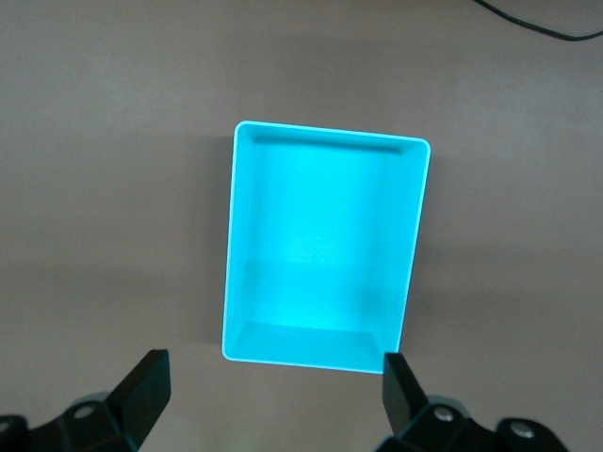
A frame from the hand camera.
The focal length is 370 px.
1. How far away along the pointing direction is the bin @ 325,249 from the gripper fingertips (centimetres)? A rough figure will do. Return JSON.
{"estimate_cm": 40}
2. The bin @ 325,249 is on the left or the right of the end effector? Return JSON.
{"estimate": "right"}
